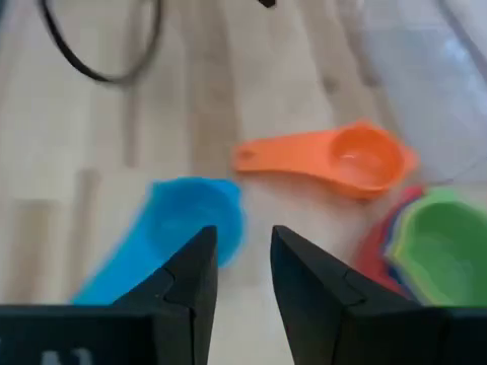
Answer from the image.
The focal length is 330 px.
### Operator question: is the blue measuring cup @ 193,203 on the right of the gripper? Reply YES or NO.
NO.

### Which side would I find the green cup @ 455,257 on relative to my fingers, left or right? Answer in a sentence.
To line up with the green cup @ 455,257, the gripper must shift right.

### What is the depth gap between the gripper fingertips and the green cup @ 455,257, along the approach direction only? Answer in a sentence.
The gripper's remaining advance to be level with the green cup @ 455,257 is 8.3 centimetres.

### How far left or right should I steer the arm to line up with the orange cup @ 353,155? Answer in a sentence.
Measured left/right from the fingertips, the orange cup @ 353,155 sits 10.8 centimetres right.

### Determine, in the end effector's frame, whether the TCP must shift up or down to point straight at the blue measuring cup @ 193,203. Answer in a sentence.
To aim directly at the blue measuring cup @ 193,203, the end effector must shift, in its own frame, down.

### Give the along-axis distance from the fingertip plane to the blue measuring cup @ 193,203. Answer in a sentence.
For the fingertips to be even with the blue measuring cup @ 193,203, the arm must advance 9.8 centimetres.

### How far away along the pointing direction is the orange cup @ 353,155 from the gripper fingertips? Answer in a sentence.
The axial distance from the jaws to the orange cup @ 353,155 is 17.8 centimetres.

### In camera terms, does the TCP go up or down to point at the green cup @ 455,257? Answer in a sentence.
To line up on the green cup @ 455,257, the camera view shows the gripper should go down.

